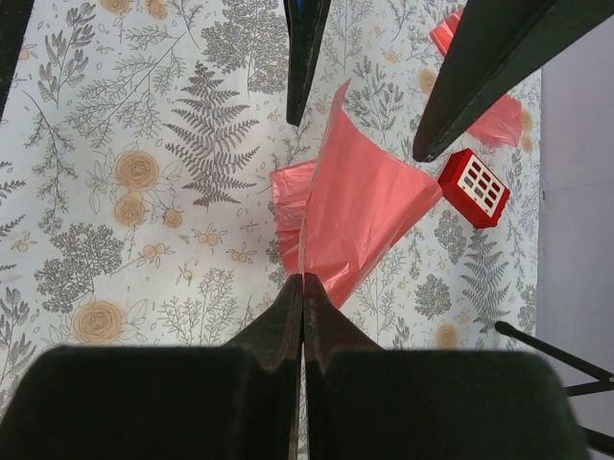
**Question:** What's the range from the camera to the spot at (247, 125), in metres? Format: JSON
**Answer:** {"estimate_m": 0.417}

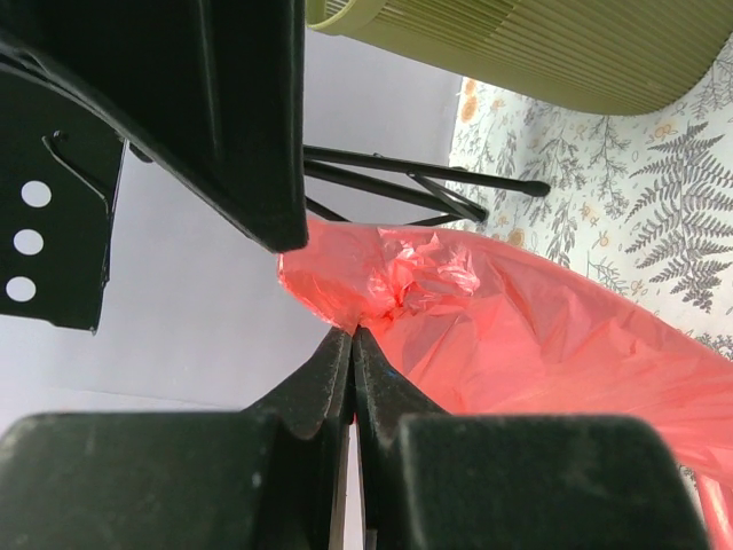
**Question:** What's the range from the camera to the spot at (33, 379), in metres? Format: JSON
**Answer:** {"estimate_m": 0.539}

